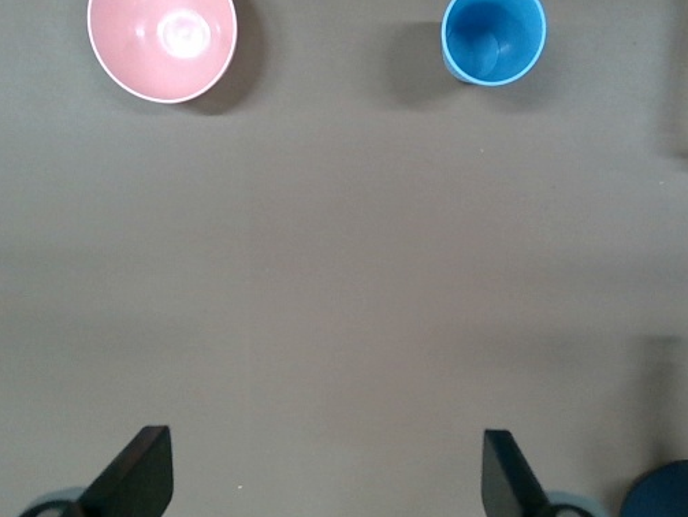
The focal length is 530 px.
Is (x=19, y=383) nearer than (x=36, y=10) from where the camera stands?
No

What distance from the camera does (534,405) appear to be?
590 mm

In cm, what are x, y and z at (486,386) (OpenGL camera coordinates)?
(16.0, -14.3, -58.8)

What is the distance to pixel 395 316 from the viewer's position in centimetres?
57.7

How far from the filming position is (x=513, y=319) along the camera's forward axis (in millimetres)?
569

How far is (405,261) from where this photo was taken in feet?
1.848

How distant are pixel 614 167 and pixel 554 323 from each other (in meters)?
0.176

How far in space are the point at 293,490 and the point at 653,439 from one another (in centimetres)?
42.1

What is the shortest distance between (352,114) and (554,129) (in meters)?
0.206

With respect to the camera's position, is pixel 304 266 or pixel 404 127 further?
pixel 304 266

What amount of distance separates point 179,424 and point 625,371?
20.05 inches

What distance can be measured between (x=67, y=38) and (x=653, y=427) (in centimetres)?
75.5

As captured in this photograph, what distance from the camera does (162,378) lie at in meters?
0.612

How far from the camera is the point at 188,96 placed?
0.489 meters

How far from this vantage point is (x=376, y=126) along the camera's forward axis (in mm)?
535

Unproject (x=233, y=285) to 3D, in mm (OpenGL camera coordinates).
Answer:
(-120, -29, -582)

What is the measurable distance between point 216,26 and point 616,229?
45.3cm

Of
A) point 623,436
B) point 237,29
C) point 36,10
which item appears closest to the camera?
point 237,29

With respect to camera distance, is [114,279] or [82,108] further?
[114,279]

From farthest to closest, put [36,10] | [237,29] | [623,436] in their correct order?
[623,436] → [36,10] → [237,29]

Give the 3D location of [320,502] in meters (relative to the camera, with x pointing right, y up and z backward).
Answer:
(-0.027, -0.290, -0.633)

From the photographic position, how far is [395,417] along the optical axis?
0.603 m

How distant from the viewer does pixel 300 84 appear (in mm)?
531
